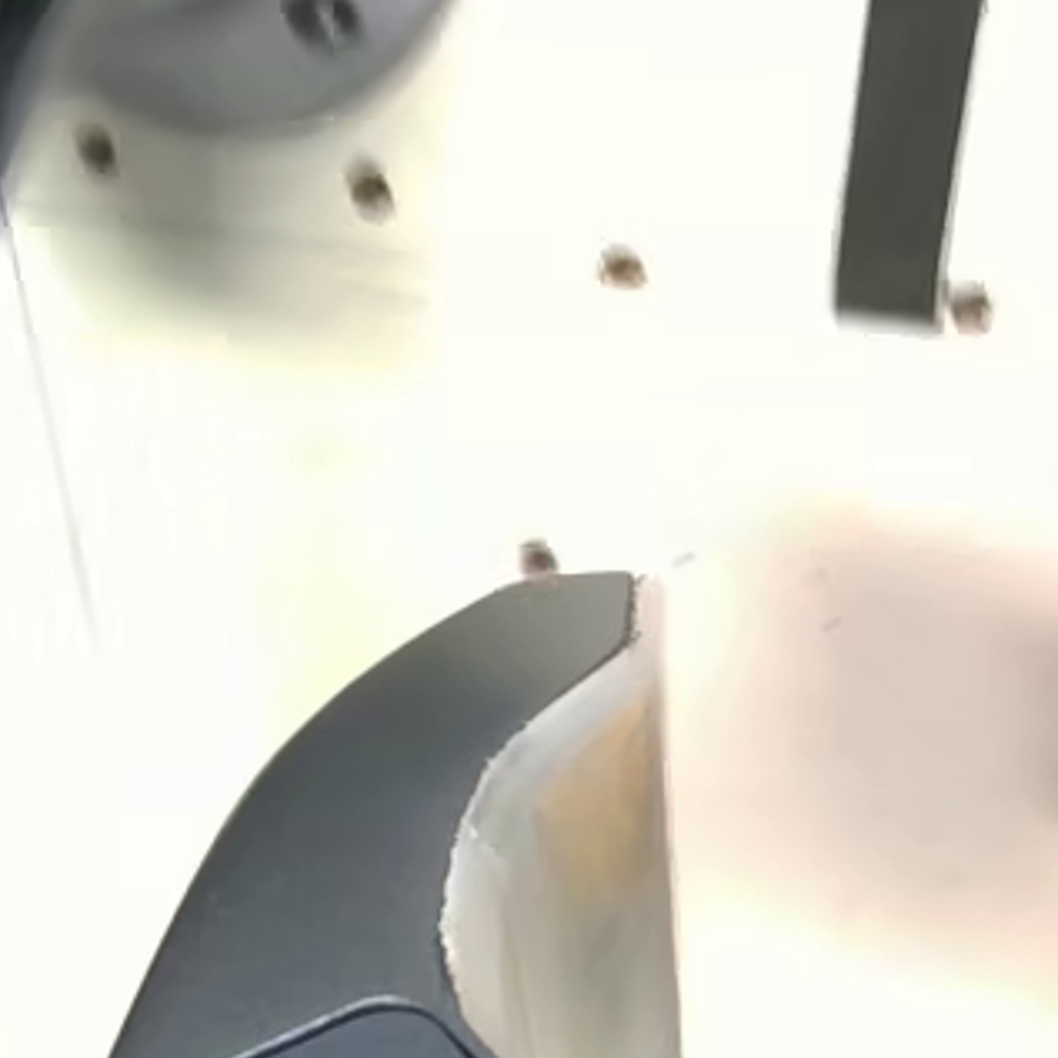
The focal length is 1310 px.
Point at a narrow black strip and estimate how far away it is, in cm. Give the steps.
Pixel: (909, 91)
Opposite edges: (855, 101), (961, 116)
Size in pixels = √((961 − 855)² + (116 − 101)²) = 107 px
Real size ≈ 1.8 cm
Distance from the camera = focal length × real size / size in pixels = 1310 × 1.8 / 107 = 22.0 cm
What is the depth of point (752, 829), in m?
0.312
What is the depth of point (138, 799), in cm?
35.7
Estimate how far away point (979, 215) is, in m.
0.227
